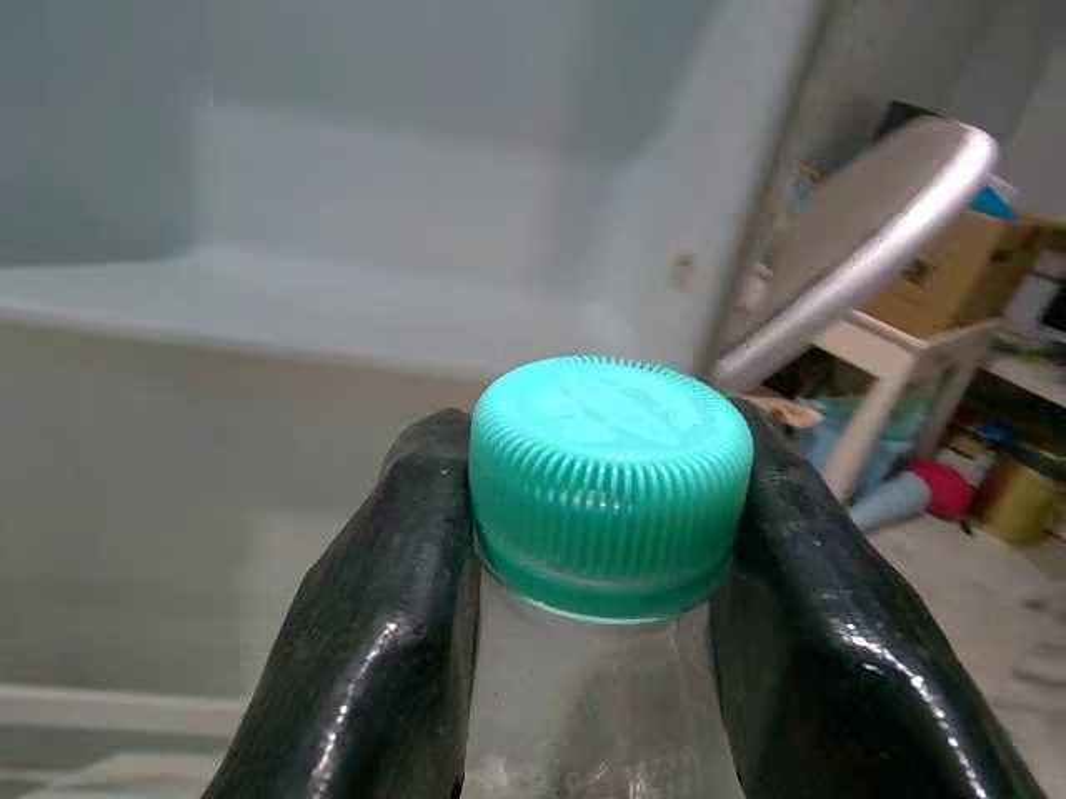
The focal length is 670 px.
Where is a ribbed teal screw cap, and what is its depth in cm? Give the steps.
Pixel: (612, 465)
Edges: (470, 467), (740, 509)
Size in the image = √((740 − 470)² + (509 − 467)²) = 273 px
Real size ≈ 2.8 cm
Depth = focal length × real size ÷ size in the image = 670 × 2.8 ÷ 273 = 6.9 cm
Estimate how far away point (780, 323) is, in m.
0.39
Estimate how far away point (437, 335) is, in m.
0.29
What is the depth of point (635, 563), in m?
0.07
